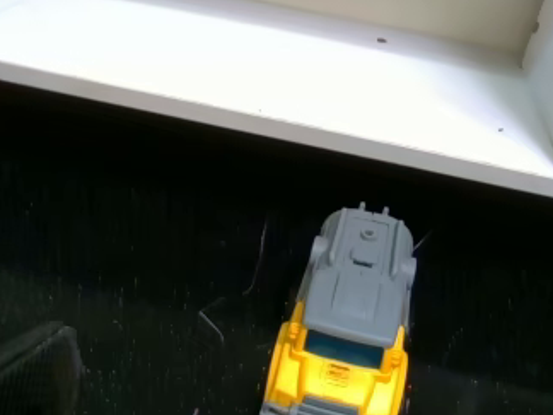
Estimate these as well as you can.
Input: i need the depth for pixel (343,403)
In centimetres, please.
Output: 21.7
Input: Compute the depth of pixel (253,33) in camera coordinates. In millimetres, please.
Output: 396
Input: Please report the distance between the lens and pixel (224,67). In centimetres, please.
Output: 34.1
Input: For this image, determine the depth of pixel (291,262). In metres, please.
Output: 0.347
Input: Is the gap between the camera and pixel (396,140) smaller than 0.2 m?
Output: No
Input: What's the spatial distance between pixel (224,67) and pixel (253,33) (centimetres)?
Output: 6.9
